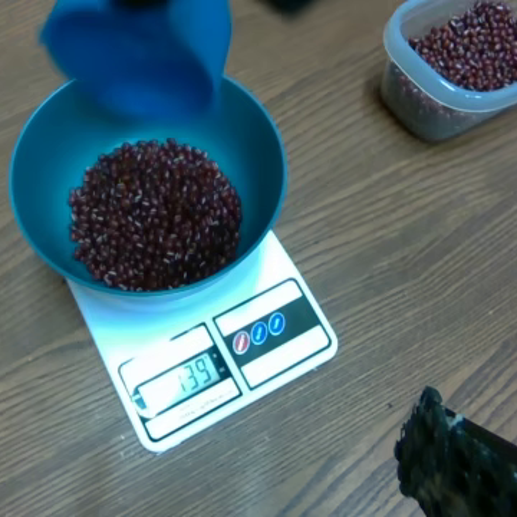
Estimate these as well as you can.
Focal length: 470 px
What advance is still needed to bring the fingertips level with the white scale seen at (283,345) in cm? -> 19.7 centimeters.
Is the blue bowl seen at (39,137) at a distance of less than 10 centimeters from the tips of the gripper fingers? Return a boolean. -> False
In the left-right direction, how far is the white scale seen at (283,345) from the fingers in cm? -> 6.5 centimeters right.
